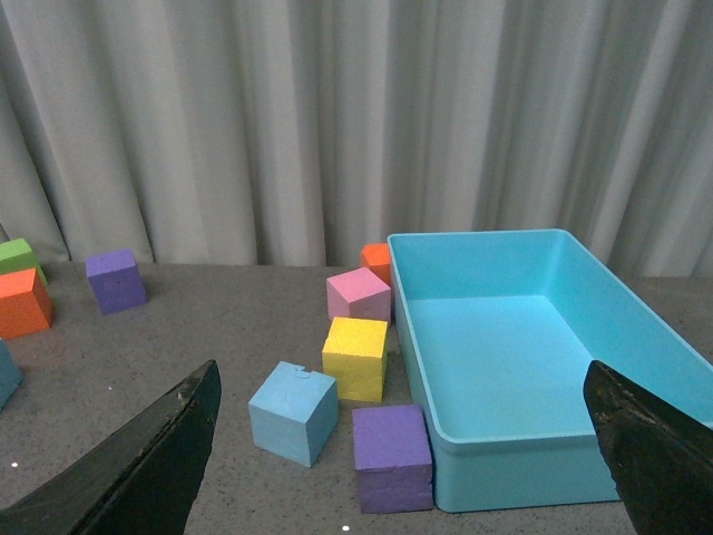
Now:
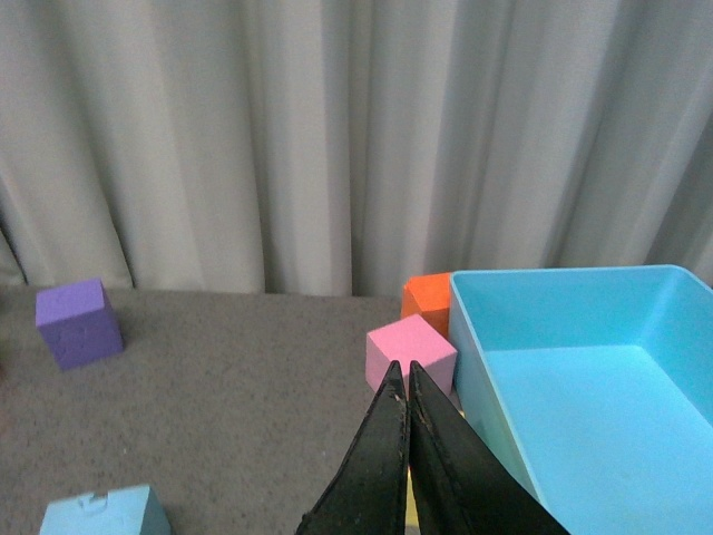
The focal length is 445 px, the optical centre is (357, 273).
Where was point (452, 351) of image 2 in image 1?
[387, 289]
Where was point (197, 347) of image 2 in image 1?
[203, 299]
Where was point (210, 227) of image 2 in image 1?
[213, 210]
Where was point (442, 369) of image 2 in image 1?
[381, 302]
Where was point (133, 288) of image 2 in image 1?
[153, 262]
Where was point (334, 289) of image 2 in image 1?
[311, 260]
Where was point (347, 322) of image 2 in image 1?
[319, 283]
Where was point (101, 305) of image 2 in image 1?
[133, 265]
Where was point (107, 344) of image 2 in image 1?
[136, 296]
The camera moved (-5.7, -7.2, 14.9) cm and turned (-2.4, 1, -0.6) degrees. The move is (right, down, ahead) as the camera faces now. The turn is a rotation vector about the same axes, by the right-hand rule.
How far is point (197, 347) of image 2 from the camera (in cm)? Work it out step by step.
Same point in image 1: (203, 299)
Lens distortion: small
Corrected for the turn = (203, 299) rotated by (2.4, -1, 0.6) degrees = (194, 279)
Shift in y = 279 − 347 = -68 px
Pixels from centre = 279 − 273 = 6 px
Depth = (focal length × move down − pixels from centre × move ahead) / shift = (445 × (-7.2) − 6 × 14.9) / (-68) = (-3204 − 89.4) / (-68) = -3293.4 / (-68) = 48.4 cm
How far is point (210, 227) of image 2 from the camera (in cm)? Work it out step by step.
Same point in image 1: (213, 210)
Lens distortion: small
Corrected for the turn = (213, 210) rotated by (2.4, -1, 0.6) degrees = (204, 189)
Shift in y = 189 − 227 = -38 px
Pixels from centre = 189 − 273 = -84 px
Depth = (focal length × move down − pixels from centre × move ahead) / shift = (445 × (-7.2) − (-84) × 14.9) / (-38) = (-3204 − (-1251.6)) / (-38) = -1952.4 / (-38) = 51.4 cm
